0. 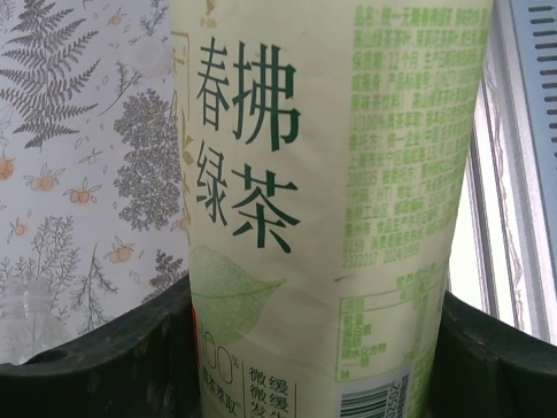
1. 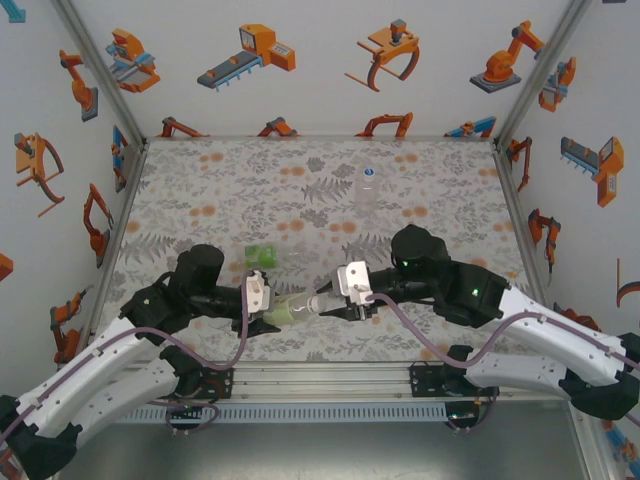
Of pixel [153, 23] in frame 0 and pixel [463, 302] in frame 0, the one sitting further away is pixel [153, 23] in frame 0.
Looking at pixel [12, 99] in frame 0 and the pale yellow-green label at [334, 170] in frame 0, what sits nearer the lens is the pale yellow-green label at [334, 170] in frame 0.
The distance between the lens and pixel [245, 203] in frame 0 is 7.1 cm.
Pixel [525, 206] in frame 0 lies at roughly 30.6 cm from the camera.
